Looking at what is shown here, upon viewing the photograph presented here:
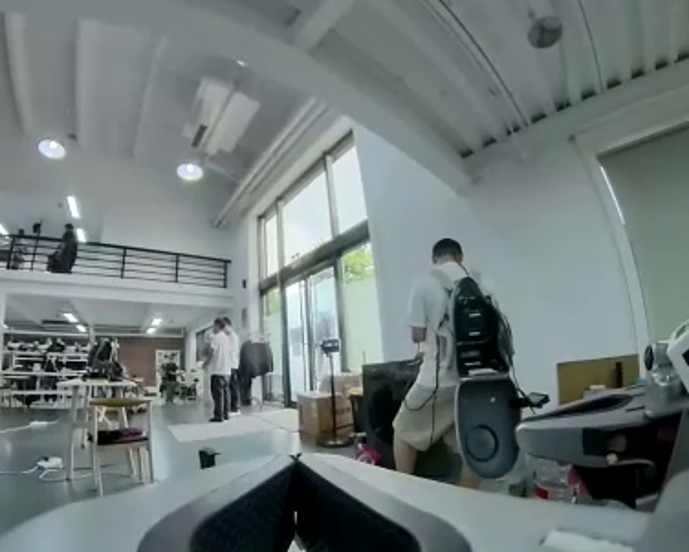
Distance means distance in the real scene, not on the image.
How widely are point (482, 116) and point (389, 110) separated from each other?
94.4 cm

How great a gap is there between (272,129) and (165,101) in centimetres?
203.6

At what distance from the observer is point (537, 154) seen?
6.853 ft

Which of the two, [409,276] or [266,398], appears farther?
[266,398]

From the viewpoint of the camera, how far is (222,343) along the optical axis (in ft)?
11.63

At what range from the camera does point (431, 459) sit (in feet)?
5.52

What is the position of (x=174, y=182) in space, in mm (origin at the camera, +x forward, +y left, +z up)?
(5940, 4044, 2418)

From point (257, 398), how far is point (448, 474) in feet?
14.10

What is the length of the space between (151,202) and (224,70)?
347.5cm

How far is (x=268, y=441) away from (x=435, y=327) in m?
2.32

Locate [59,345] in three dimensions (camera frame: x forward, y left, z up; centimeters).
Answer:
(384.9, 589.2, -129.9)

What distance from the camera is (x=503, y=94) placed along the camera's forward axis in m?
1.80

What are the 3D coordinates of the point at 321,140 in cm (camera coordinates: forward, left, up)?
(434.9, 32.2, 220.7)

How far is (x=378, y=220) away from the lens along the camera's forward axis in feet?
10.70

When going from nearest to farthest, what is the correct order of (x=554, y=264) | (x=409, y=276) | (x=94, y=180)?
(x=554, y=264), (x=409, y=276), (x=94, y=180)

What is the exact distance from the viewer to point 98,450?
1.01m

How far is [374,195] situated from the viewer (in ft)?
10.96

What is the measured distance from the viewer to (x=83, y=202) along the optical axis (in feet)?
14.65

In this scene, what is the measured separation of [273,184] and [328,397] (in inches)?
159.34

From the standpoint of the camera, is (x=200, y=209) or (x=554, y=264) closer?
(x=554, y=264)

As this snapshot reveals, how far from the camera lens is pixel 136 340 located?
5.53m

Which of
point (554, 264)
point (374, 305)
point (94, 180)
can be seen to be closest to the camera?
point (554, 264)

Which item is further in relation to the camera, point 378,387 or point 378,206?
point 378,206
